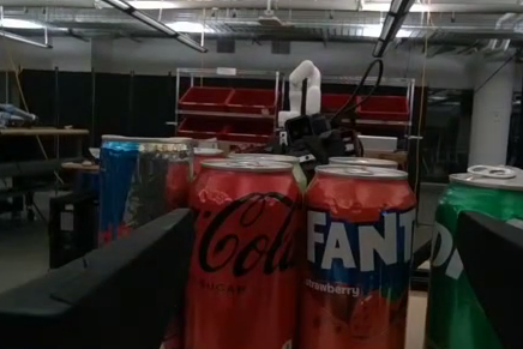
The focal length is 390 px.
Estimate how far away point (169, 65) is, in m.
5.041
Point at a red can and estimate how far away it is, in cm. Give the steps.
Pixel: (360, 199)
Edges: (305, 268), (409, 273)
Apparent span = √((409 − 305)² + (273 − 268)²) = 104 px
Physical span ≈ 5.8 cm
Depth = focal length × physical span ÷ apparent span = 390 × 5.8 ÷ 104 = 21.8 cm
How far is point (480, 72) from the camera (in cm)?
478.0
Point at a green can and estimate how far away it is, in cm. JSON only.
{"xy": [499, 192], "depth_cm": 20.5}
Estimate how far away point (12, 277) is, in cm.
255.0
